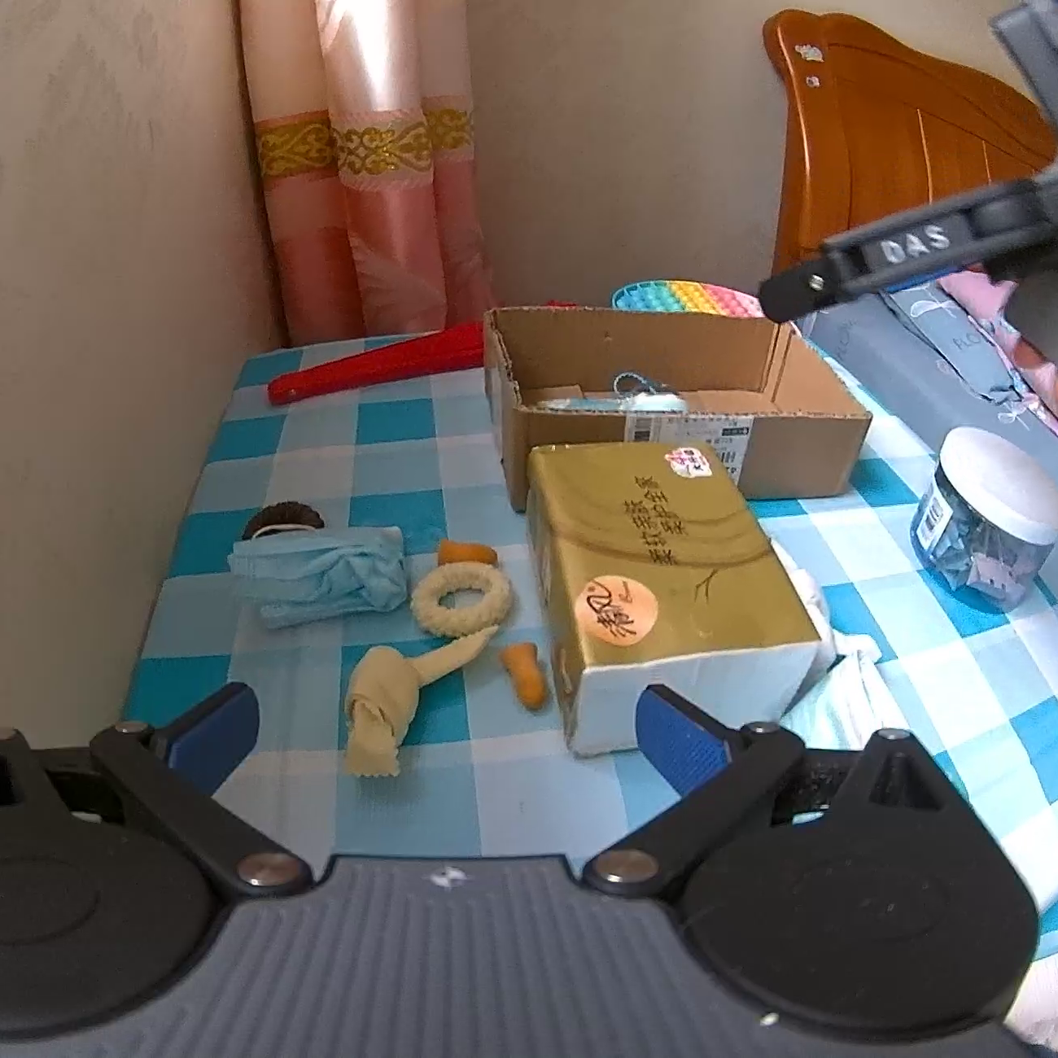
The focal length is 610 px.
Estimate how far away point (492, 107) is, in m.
0.92
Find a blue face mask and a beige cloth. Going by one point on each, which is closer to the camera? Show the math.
Blue face mask: at (307, 574), depth ≈ 28.0 cm
Beige cloth: at (383, 688), depth ≈ 23.5 cm
Depths: 23.5 < 28.0
Closer: beige cloth
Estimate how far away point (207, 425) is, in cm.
42.3
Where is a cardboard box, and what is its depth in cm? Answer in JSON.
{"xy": [809, 449], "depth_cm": 31.3}
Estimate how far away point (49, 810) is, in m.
0.06
